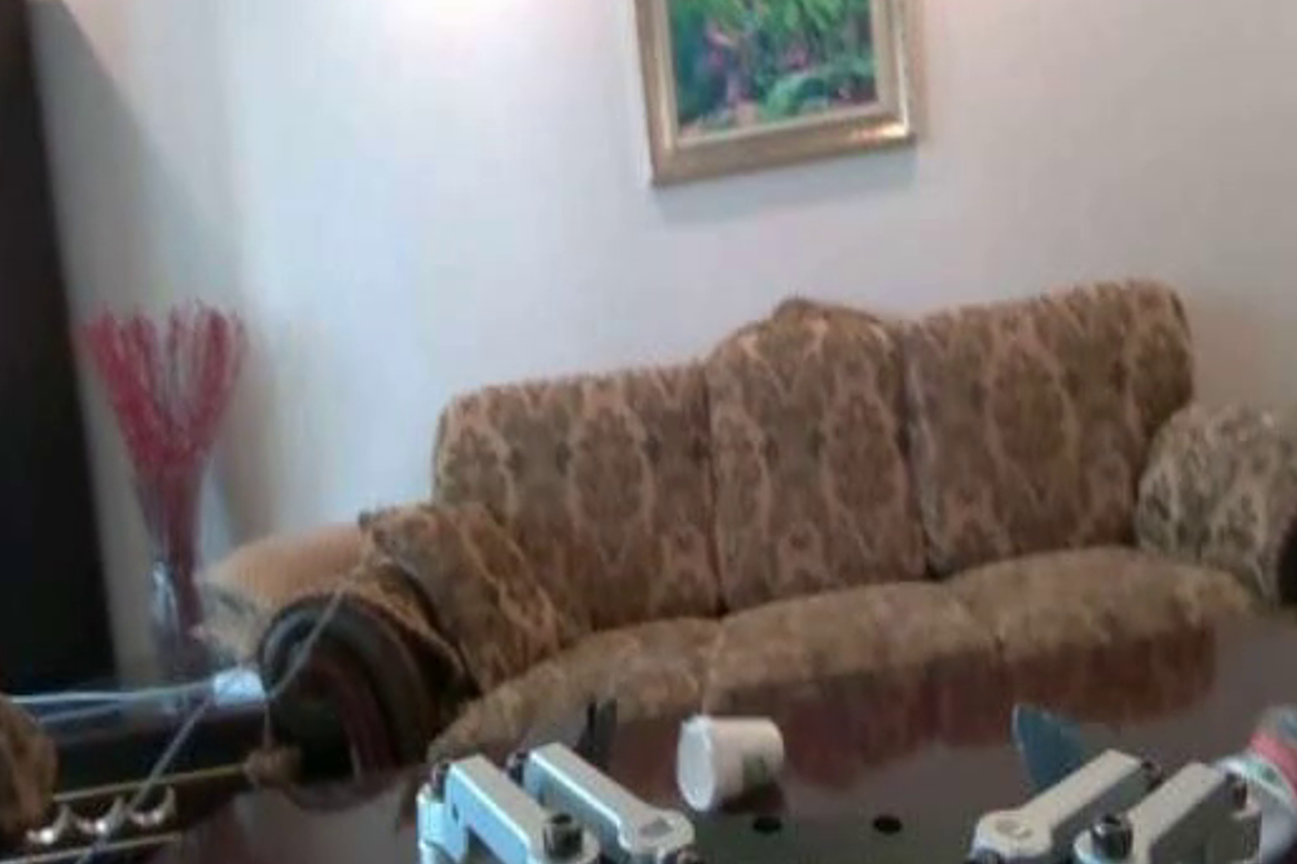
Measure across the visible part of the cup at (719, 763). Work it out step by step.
True span ≈ 10.9 cm
Edges: (676, 763), (781, 763)
Span in pixels = 781 - 676 = 105 px
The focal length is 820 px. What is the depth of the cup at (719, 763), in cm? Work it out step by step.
Distance = focal length · true span / span in pixels = 820 · 10.9 / 105 = 85.1 cm
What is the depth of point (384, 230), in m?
2.391
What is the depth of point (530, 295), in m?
2.395
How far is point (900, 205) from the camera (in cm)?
238.6
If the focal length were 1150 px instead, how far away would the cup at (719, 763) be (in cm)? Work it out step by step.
Distance = focal length · true span / span in pixels = 1150 · 10.9 / 105 = 119.4 cm
